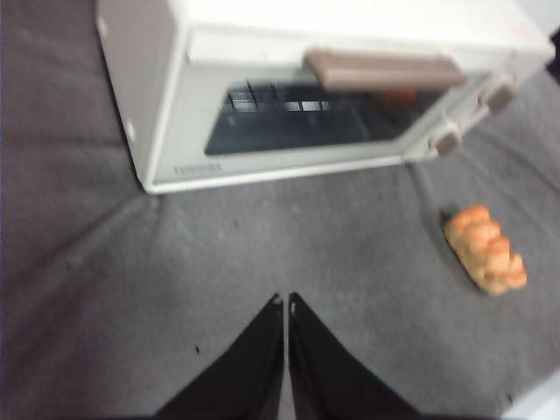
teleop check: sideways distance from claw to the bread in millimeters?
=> 226 mm to the right
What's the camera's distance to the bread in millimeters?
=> 436 mm
